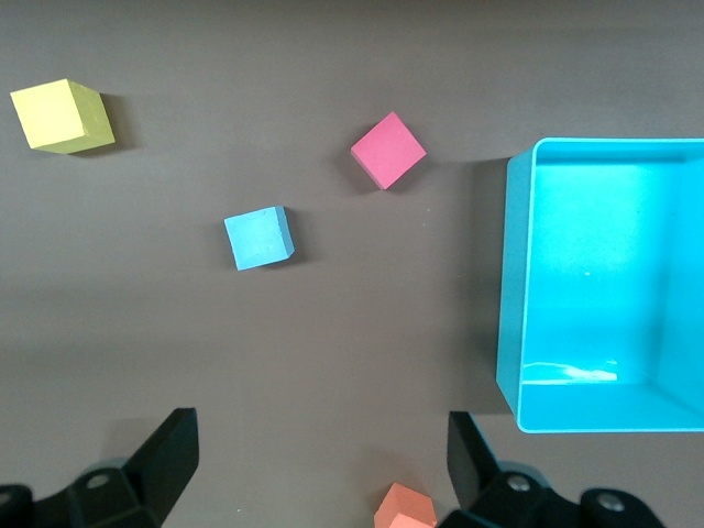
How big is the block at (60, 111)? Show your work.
Actual size ≈ 7.7 cm
Edges: (53, 81), (71, 152)
Size in pixels = √((71 − 53)² + (152 − 81)²) = 73 px
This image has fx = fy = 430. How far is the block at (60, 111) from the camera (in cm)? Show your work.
Distance from the camera = focal length × actual size ÷ size in pixels = 430 × 7.7 ÷ 73 = 45.4 cm
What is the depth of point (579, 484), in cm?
59.9
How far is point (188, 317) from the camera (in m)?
0.555
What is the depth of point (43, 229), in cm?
53.4
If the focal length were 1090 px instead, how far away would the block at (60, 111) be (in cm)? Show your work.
Distance from the camera = focal length × actual size ÷ size in pixels = 1090 × 7.7 ÷ 73 = 115.0 cm
